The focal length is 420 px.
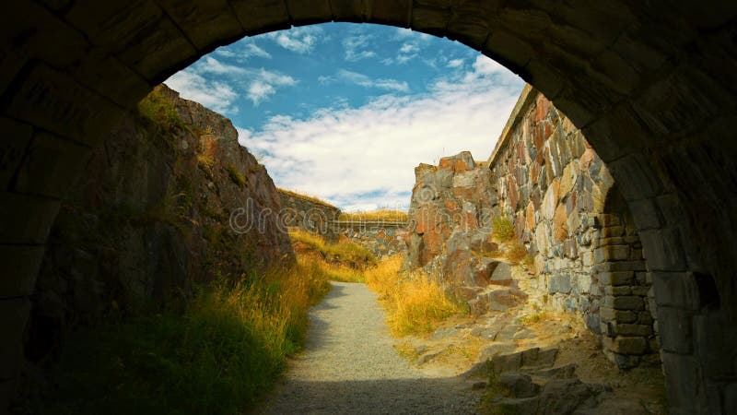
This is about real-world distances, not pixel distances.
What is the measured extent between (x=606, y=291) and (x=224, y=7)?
502 cm

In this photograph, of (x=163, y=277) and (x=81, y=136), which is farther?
(x=163, y=277)

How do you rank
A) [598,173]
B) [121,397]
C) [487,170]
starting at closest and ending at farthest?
[121,397]
[598,173]
[487,170]

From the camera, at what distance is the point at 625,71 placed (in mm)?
2348

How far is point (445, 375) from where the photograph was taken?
5668mm

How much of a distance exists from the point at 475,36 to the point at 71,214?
3.94m

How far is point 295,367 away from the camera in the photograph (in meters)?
6.11

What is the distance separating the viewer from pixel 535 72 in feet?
9.14

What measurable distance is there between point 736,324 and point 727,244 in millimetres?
462

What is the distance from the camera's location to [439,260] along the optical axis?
33.6ft

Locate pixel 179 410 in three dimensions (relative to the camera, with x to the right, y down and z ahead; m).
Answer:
(-1.54, 1.65, 3.43)

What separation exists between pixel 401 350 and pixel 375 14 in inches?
227

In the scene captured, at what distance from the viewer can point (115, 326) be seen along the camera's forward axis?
12.9 ft

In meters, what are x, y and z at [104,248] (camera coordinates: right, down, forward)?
(-2.66, 0.41, 4.25)

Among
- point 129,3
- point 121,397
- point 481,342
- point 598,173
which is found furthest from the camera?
point 481,342

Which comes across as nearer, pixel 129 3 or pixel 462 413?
pixel 129 3

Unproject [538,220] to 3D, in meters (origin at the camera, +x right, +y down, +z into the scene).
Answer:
(3.08, 0.24, 7.65)

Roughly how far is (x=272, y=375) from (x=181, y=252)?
205cm

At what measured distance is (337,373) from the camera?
19.4ft

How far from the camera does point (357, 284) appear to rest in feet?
51.5

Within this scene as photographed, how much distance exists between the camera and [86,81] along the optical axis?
225cm

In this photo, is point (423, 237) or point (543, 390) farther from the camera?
point (423, 237)

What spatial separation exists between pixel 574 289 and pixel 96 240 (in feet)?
19.8
